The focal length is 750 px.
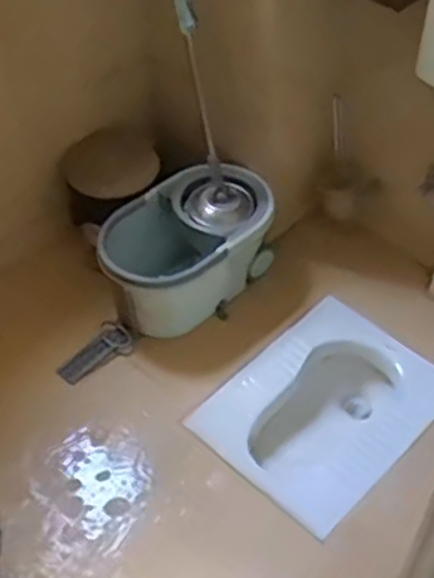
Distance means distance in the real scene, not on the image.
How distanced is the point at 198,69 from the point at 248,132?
0.644 feet

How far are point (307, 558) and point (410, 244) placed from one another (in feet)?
2.60

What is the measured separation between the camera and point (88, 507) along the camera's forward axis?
150.4 centimetres

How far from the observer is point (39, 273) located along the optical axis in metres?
1.90

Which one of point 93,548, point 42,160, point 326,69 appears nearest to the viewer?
point 93,548

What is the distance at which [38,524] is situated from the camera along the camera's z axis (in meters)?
1.48

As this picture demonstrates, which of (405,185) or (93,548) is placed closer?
(93,548)

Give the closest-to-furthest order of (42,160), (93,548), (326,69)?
(93,548) → (326,69) → (42,160)

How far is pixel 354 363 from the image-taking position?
1.87 m

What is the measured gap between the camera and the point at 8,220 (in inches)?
72.35

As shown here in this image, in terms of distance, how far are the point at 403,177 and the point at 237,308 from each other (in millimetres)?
499

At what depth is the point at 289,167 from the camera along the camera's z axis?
186.3 centimetres

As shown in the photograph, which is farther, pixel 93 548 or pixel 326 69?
pixel 326 69

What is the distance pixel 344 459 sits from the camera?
63.16 inches

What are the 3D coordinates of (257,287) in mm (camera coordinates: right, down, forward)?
(112, -5, 2060)

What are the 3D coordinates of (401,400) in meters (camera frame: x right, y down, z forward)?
(0.420, 0.253, 1.676)

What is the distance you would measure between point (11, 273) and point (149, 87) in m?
0.56

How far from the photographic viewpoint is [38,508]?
151.1 centimetres

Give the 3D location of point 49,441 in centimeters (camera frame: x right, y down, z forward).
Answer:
(-35.5, 32.8, 164.0)

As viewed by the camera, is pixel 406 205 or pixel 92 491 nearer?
pixel 92 491

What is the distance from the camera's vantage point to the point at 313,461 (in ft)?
5.21

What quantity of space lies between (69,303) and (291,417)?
0.65 meters

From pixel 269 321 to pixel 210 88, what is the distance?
57.2 centimetres
